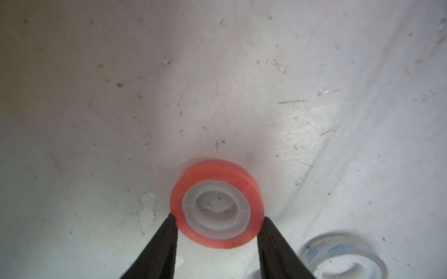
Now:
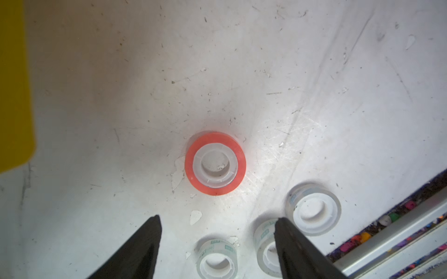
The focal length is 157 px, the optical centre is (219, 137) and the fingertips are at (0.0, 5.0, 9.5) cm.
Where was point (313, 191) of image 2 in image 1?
[345, 251]
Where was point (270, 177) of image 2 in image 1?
[279, 224]
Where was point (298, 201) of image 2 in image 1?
[320, 261]
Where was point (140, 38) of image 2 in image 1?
[54, 8]
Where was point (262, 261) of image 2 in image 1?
out of view
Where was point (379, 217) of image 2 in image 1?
out of view
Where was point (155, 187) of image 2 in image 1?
[119, 226]
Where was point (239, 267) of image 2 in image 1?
out of view
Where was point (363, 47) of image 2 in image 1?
out of view
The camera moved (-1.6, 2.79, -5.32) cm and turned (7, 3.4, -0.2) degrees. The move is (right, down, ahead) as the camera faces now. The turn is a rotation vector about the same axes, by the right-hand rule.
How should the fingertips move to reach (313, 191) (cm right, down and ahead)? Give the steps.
Match in image 1: (345, 251)
Lens distortion: small
Without the rotation = (345, 251) rotated by (-7, -3.4, 0.2) degrees = (342, 277)
Disparity in y = 277 - 191 = 86 px
Pixels from centre = 277 - 137 = 140 px
Depth = (focal length · move down - pixels from centre · move ahead) / disparity = (157 · 2.79 - 140 · (-5.32)) / 86 = (438.03 - (-744.8)) / 86 = 1182.83 / 86 = 13.8 cm
Right of the camera ≈ 8.3 cm
Down from the camera ≈ 4.5 cm
From the fingertips = (right, down, depth) - fingertips = (8.3, 4.5, 13.8) - (0.0, 5.0, 9.5) = (8.3, -0.5, 4.3) cm
Is that point where the fingertips would close? no
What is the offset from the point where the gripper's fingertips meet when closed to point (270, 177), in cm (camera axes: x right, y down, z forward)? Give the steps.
Match in image 1: (279, 224)
Lens distortion: small
Without the rotation = (279, 224) rotated by (-7, -3.4, 0.2) degrees = (272, 249)
Disparity in y = 249 - 177 = 72 px
Pixels from centre = 249 - 137 = 112 px
Depth = (focal length · move down - pixels from centre · move ahead) / disparity = (157 · 2.79 - 112 · (-5.32)) / 72 = (438.03 - (-595.84)) / 72 = 1033.87 / 72 = 14.4 cm
Right of the camera ≈ 4.6 cm
Down from the camera ≈ 3.5 cm
From the fingertips = (right, down, depth) - fingertips = (4.6, 3.5, 14.4) - (0.0, 5.0, 9.5) = (4.6, -1.5, 4.9) cm
Is that point where the fingertips would close? no
